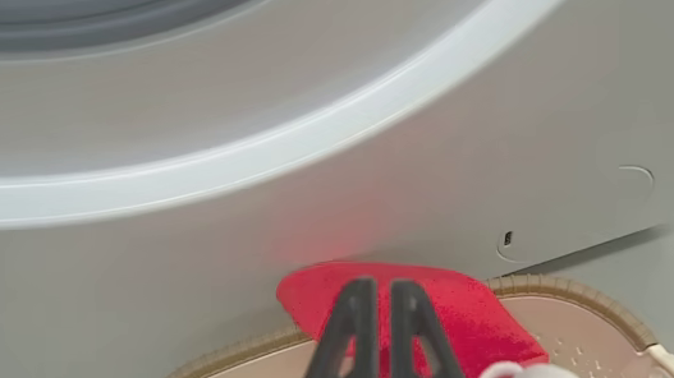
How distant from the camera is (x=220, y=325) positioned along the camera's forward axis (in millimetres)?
381

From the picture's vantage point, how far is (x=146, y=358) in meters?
0.390

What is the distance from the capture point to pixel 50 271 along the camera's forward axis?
28.8 cm

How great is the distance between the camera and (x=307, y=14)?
234 mm

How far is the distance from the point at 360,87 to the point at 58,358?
240 mm

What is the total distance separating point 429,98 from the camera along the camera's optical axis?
0.259 meters

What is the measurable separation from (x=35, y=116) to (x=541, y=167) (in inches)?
9.63

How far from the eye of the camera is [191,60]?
0.237 m

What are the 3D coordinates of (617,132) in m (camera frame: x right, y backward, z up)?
(0.149, -0.325, 0.029)

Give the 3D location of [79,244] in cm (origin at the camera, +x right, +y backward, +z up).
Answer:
(-11.1, -27.7, -2.5)

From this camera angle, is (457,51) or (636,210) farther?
(636,210)

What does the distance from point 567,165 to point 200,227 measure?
0.653ft

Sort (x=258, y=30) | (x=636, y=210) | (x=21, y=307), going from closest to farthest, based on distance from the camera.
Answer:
(x=258, y=30) → (x=21, y=307) → (x=636, y=210)

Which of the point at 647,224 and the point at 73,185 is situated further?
the point at 647,224

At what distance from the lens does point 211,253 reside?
31.2 centimetres

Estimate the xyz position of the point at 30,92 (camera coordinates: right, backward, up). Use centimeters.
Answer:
(-11.0, -23.0, 3.4)

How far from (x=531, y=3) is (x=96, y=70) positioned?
0.538ft

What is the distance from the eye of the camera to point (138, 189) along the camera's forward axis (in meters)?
0.267

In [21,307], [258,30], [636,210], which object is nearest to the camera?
[258,30]

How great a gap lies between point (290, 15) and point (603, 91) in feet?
0.512

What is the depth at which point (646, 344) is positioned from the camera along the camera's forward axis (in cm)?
27.5

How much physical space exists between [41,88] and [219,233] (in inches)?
4.05
